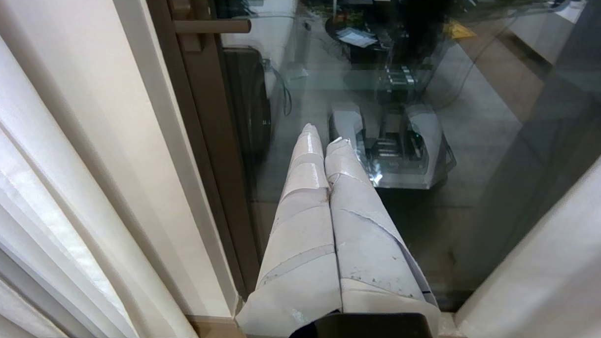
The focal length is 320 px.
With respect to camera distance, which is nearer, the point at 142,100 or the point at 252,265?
the point at 142,100

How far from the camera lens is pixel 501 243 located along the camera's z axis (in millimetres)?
971

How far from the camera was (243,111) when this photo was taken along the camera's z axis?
672mm

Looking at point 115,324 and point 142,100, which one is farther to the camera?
point 115,324

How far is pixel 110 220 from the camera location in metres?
0.618

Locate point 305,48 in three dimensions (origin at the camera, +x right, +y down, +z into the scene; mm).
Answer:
(10, -223, 597)

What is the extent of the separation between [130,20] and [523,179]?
898mm

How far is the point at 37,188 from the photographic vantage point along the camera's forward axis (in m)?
0.512

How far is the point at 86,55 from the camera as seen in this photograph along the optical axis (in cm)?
48.2

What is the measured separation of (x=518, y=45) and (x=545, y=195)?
44.7 cm

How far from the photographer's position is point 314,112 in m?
0.687

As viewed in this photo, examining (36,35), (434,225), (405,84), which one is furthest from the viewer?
(434,225)

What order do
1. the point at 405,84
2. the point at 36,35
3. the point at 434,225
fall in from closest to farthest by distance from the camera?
1. the point at 36,35
2. the point at 405,84
3. the point at 434,225

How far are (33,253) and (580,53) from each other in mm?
1098

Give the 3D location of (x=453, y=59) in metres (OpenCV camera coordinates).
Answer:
(0.291, -0.206, 0.611)

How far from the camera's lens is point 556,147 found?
0.728 meters

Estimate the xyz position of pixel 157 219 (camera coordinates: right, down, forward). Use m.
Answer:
(-0.331, 0.119, 0.730)

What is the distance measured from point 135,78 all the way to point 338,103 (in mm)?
382

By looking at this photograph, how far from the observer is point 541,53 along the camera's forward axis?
59.6 cm

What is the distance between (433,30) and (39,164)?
70.4cm

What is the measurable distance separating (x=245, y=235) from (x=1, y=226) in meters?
0.529

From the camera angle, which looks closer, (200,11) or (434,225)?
(200,11)

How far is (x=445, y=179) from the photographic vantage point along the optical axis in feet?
2.657
